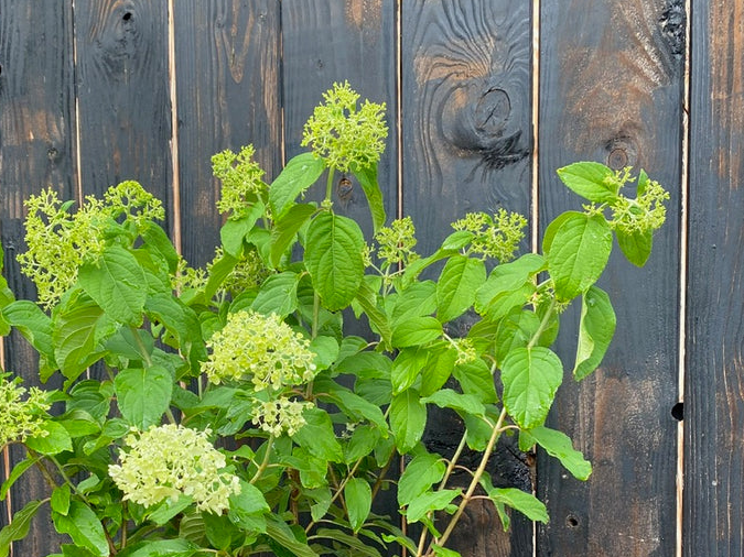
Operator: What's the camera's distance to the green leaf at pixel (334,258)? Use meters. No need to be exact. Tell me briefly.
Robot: That's 1.3 m.
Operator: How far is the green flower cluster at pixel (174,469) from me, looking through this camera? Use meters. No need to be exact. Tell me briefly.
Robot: Roughly 1.2 m.
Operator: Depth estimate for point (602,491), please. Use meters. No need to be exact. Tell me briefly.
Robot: The camera is 1.6 m from point (602,491).
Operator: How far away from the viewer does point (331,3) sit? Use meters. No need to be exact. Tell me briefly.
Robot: Close to 1.7 m.
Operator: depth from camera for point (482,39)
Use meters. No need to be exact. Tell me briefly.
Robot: Its depth is about 1.6 m.
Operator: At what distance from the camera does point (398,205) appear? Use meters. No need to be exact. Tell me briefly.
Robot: That's 1.7 m.
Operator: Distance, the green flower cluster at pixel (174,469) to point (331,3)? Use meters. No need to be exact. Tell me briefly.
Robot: About 0.8 m.
